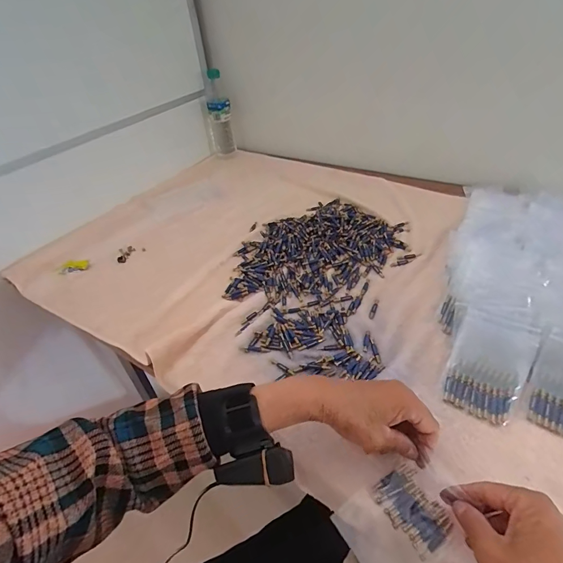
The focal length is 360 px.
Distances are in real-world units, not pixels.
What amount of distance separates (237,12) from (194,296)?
0.731m

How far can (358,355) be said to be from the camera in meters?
0.463

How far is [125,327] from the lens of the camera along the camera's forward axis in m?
0.545

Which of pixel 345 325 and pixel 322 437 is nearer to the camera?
pixel 322 437

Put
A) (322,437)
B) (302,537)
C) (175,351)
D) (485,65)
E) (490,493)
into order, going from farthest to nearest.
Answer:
(485,65) > (302,537) > (175,351) > (322,437) > (490,493)

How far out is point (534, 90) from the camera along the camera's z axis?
1.218 meters

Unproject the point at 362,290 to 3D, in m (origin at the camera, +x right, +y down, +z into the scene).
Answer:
(0.127, 0.014, 0.565)

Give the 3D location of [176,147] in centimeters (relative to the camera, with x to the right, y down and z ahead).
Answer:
(-28.6, -36.5, 97.4)

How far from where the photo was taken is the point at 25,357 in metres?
0.770

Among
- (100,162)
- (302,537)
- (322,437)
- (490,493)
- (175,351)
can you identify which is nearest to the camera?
(490,493)

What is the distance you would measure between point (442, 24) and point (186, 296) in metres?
0.986

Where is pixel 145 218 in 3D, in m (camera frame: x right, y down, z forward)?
(-0.311, -0.143, 0.816)

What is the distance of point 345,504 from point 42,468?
26.4cm

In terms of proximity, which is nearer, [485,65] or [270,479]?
[270,479]

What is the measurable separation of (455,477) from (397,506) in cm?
6.2

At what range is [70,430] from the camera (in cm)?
31.1

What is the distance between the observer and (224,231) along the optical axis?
2.371ft

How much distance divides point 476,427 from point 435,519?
0.112m

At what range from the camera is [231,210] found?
2.583 ft

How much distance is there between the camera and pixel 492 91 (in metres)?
1.186

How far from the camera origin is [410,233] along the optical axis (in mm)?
671

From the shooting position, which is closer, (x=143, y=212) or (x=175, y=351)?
(x=175, y=351)

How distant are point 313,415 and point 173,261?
448 mm
